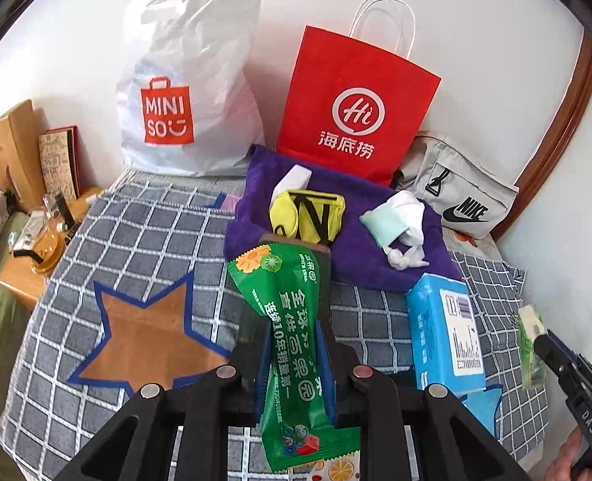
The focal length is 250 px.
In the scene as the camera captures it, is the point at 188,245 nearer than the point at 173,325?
No

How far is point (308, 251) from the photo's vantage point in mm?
144

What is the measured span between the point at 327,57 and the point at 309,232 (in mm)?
268

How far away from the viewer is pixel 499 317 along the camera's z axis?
14.29 inches

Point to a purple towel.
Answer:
[361, 254]

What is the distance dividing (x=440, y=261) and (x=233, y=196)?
0.361 metres

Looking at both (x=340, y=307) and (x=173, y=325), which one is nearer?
(x=173, y=325)

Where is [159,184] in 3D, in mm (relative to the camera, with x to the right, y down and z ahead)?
(-220, -95, 356)

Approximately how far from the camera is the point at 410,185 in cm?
48.7

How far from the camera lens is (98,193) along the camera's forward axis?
0.548 m

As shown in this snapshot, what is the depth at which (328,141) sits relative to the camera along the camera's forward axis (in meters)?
0.406

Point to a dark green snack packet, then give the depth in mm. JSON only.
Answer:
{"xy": [292, 336], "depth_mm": 108}

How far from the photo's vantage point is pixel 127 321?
21.6cm

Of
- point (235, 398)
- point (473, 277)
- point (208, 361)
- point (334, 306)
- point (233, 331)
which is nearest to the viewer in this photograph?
point (235, 398)

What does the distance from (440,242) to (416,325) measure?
0.623 ft

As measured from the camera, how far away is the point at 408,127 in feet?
1.218

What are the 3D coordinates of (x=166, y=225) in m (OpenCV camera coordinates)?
(-0.179, -0.023, 0.315)

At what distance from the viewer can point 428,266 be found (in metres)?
0.377

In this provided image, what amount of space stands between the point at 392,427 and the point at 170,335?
240mm

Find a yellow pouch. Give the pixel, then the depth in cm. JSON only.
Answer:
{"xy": [309, 214], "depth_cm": 33.6}
